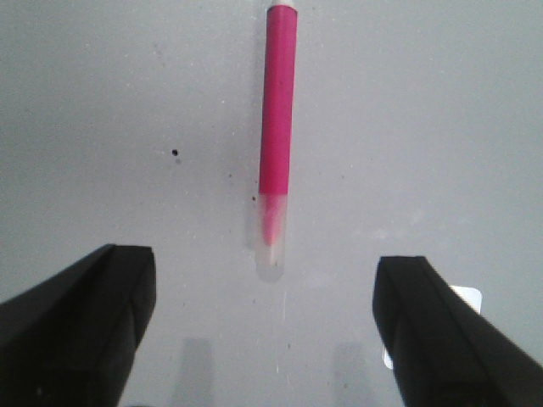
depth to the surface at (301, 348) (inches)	8.7
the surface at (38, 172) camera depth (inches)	8.7
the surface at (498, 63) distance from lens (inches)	8.8
